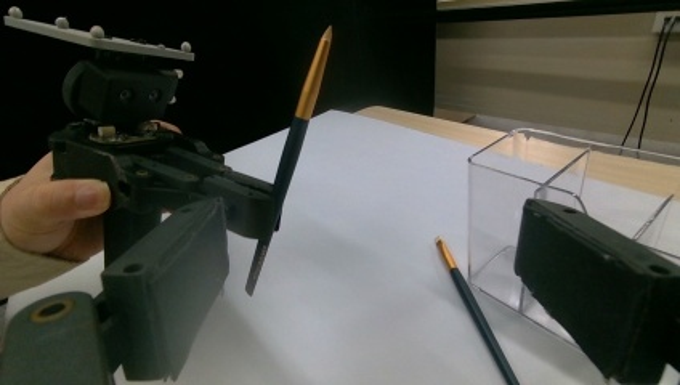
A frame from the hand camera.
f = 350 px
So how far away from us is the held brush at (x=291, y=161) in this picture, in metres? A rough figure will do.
roughly 0.17 metres
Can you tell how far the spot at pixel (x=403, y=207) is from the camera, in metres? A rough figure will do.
roughly 0.35 metres
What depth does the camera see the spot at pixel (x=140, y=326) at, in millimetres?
roughly 60 millimetres
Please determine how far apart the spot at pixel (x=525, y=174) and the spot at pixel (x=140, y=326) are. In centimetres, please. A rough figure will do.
roughly 24 centimetres
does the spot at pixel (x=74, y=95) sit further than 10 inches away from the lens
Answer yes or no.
no
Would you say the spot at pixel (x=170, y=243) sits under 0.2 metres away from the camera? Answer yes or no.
yes
